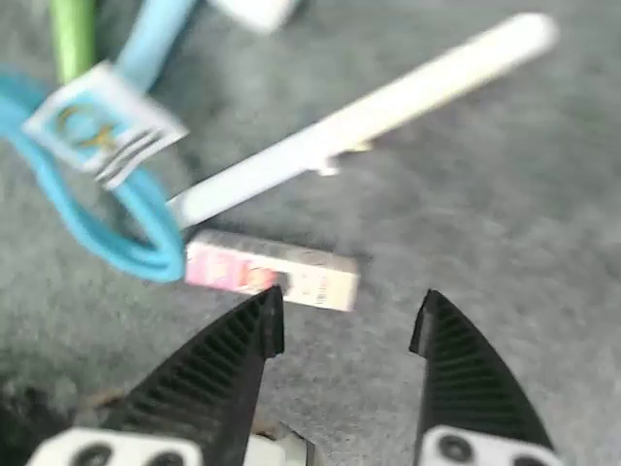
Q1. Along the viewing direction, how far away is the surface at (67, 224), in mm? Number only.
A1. 164

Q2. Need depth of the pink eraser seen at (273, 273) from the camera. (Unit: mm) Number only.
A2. 154

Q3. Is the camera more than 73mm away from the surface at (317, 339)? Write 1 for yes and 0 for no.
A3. 1

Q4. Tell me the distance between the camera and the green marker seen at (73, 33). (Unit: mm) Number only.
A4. 131

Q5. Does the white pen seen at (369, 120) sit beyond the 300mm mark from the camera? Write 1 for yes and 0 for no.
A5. 0

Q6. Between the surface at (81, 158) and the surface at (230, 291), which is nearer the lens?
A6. surface at (81, 158)

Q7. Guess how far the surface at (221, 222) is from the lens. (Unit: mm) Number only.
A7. 162

